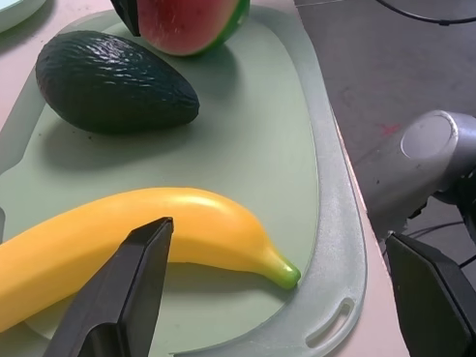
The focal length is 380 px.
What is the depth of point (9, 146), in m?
0.245
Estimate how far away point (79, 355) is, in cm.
7.1
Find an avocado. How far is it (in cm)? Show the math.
Position in the image: (117, 81)
Edges: (34, 69), (199, 103)
Apparent span = √((199 − 34)² + (103 − 69)²) = 168 px
Actual span ≈ 9.8 cm
Depth = focal length × actual span / apparent span = 380 × 9.8 / 168 = 22.2 cm
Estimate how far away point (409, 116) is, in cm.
138.2
